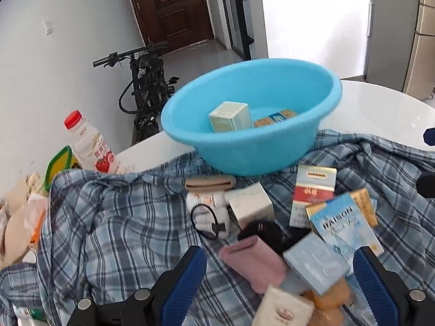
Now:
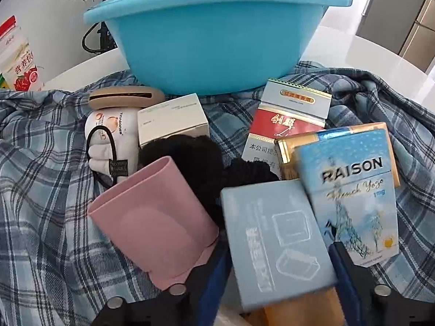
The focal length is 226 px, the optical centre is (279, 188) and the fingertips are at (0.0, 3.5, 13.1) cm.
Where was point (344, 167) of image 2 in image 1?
[332, 219]
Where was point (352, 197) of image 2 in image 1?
[342, 230]
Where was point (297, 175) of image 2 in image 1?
[313, 227]
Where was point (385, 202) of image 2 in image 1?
[362, 227]
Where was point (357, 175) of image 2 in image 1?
[340, 219]
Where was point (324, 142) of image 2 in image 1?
[326, 207]
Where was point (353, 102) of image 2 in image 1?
[356, 159]
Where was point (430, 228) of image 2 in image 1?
[411, 238]
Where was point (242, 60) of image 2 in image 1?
[281, 155]
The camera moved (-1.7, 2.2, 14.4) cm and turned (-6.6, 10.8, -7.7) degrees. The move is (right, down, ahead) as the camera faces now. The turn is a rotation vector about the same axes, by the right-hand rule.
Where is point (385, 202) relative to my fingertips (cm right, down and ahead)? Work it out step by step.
In image 1: (362, 227)
Lens distortion: large, but it mostly cancels out here
Corrected for the turn = (362, 227) rotated by (6.6, -10.8, 7.7) degrees = (312, 207)
Shift in x = 312 - 385 = -73 px
Pixels from centre = 312 - 279 = 33 px
Depth = (focal length * move right - pixels from centre * move ahead) / shift = (226 * (-1.7) - 33 * 14.4) / (-73) = (-384.2 - 475.2) / (-73) = -859.4 / (-73) = 11.8 cm
Right of the camera: about 6.0 cm
Down from the camera: about 0.8 cm
From the fingertips = (right, down, depth) - fingertips = (6.0, 0.8, 11.8) - (0.0, 3.5, 13.1) = (6.0, -2.7, -1.3) cm
Between the fingers? no
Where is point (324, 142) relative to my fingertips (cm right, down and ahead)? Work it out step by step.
In image 1: (326, 207)
Lens distortion: too large to triangulate
Estimated depth: about 12.1 cm
Right of the camera = (x - centre x) * depth / focal length = (324 - 279) * 12.1 / 226 = 2.4 cm
Down from the camera = (y - centre y) * depth / focal length = (142 - 188) * 12.1 / 226 = -2.5 cm
From the fingertips = (right, down, depth) - fingertips = (2.4, -2.5, 12.1) - (0.0, 3.5, 13.1) = (2.4, -6.0, -1.0) cm
Between the fingers? no
